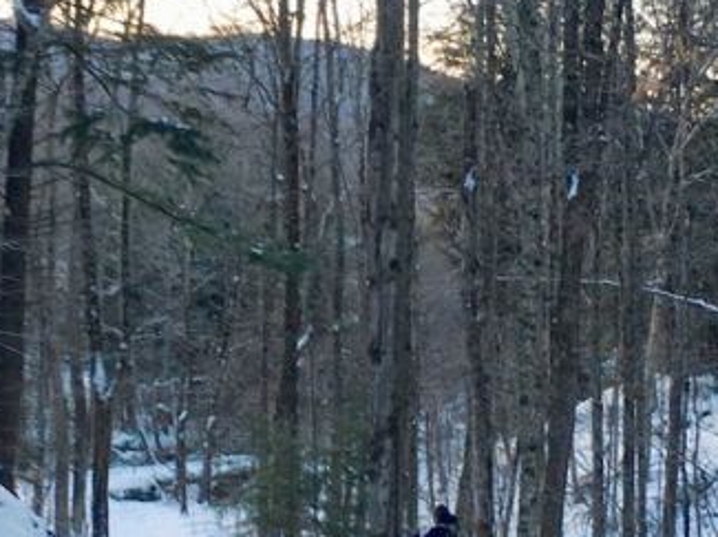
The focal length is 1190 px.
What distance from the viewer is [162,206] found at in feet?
48.5

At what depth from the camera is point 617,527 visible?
30796mm

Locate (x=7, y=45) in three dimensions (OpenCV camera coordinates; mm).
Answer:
(-4734, -2992, 16159)

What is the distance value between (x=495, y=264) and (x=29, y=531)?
31.0ft

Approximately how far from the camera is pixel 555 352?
1494cm

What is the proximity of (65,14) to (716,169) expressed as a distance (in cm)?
1299

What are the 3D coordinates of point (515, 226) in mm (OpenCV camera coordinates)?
(3219, -843, 24795)

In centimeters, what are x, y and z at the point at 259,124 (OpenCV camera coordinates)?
(-210, -300, 2533)

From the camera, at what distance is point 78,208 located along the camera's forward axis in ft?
73.0

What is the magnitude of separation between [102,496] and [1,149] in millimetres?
11837

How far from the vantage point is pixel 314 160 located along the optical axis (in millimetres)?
26412

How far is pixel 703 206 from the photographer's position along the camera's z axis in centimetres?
3073

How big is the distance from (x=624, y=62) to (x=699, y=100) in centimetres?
353

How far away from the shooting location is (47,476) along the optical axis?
129ft

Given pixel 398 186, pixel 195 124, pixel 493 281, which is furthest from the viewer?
pixel 493 281

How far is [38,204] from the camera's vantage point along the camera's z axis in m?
26.6

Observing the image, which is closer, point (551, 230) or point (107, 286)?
point (551, 230)

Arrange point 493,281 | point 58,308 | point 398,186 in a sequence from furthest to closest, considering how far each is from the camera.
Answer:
point 58,308 → point 493,281 → point 398,186

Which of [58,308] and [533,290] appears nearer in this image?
[533,290]

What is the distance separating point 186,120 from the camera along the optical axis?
17364mm

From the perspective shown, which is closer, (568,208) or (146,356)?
(568,208)

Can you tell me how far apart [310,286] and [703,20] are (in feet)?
34.5

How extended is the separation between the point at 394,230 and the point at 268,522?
35.4ft
